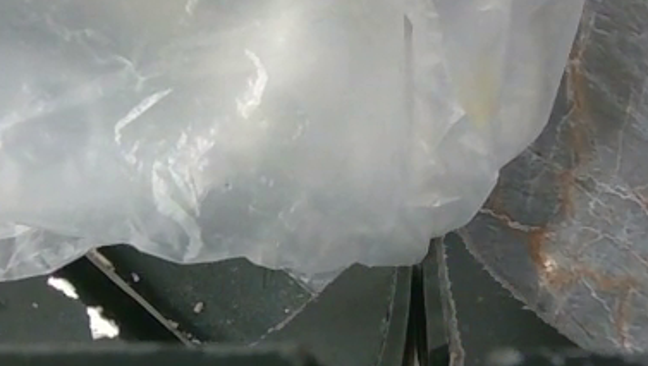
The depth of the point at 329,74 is 6.3in.
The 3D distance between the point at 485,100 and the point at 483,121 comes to 0.2in.
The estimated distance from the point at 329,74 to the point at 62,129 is 2.6in.
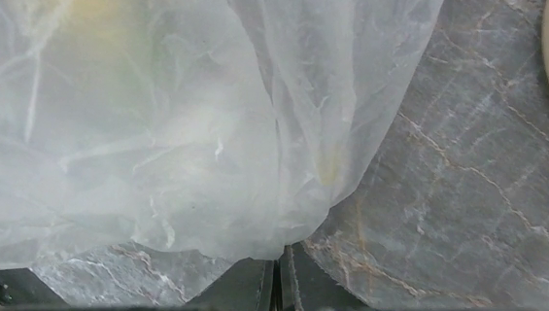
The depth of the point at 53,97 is 7.0in.
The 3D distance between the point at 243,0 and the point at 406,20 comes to 2.6in.
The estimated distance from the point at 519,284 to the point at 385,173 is 2.9in.
